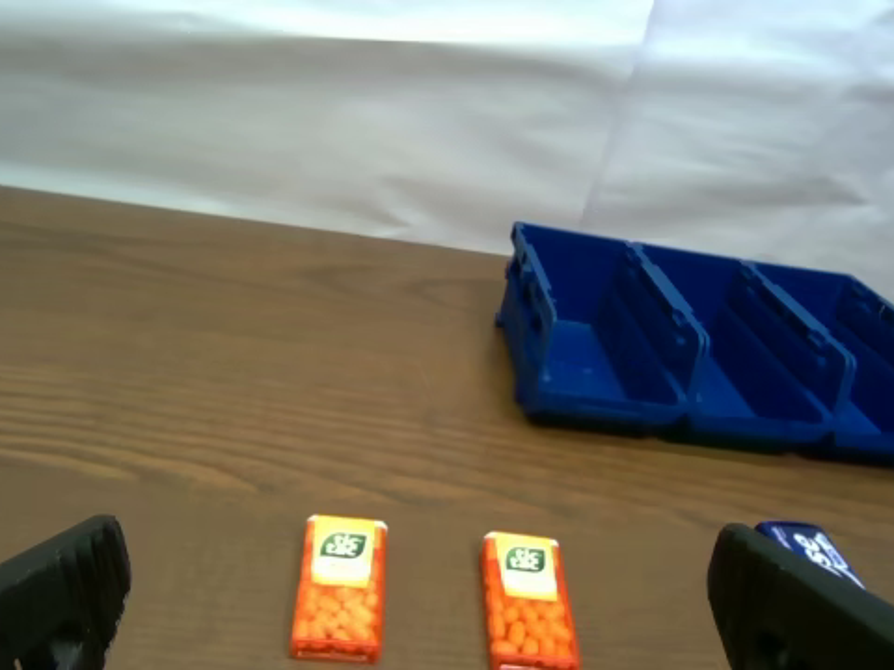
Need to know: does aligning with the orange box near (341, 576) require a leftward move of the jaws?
yes
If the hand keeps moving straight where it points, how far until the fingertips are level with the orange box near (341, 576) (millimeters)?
The orange box near (341, 576) is 122mm ahead.
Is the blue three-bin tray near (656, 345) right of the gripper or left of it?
That's right.
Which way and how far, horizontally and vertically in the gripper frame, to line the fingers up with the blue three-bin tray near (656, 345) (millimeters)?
You'd move 153mm right and 117mm down.
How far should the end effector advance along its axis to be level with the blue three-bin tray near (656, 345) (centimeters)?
It's 30.9cm.
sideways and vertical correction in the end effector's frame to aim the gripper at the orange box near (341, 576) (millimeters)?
It's 37mm left and 144mm down in the gripper's frame.
